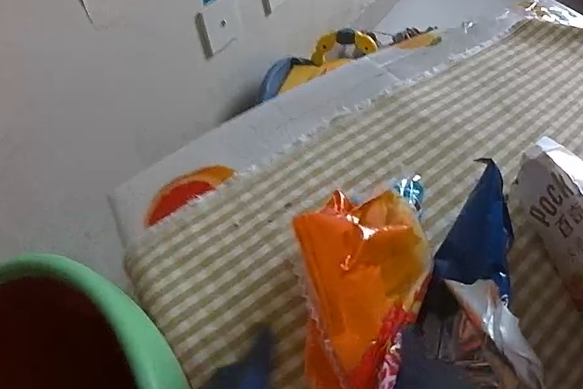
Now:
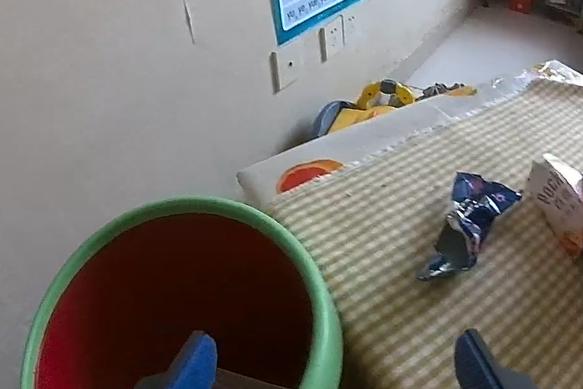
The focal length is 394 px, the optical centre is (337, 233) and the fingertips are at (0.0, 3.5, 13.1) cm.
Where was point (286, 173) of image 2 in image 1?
[160, 193]
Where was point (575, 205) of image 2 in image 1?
out of view
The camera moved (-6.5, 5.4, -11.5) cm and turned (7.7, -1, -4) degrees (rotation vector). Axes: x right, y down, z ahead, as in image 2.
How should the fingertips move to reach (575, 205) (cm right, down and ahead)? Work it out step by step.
In image 1: out of view, so can't triangulate
Depth by eye ≈ 27.9 cm
Right of the camera ≈ 19.4 cm
Down from the camera ≈ -2.3 cm
Offset = (right, down, depth) - fingertips = (19.4, -2.3, 27.9) - (0.0, 3.5, 13.1) = (19.4, -5.8, 14.8) cm
Between the fingers? no
